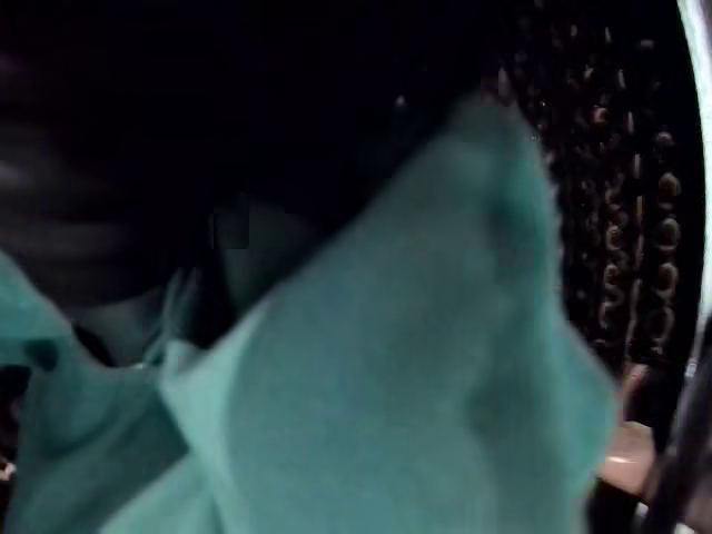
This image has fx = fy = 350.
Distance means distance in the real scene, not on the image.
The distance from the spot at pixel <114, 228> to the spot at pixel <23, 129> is 2.0 cm.
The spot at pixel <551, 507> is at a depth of 6.5 cm.
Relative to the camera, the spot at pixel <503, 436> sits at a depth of 6.6 cm.
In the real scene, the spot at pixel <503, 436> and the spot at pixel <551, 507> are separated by 1.5 cm, point to point.
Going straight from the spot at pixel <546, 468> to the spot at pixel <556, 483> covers 0.3 cm.
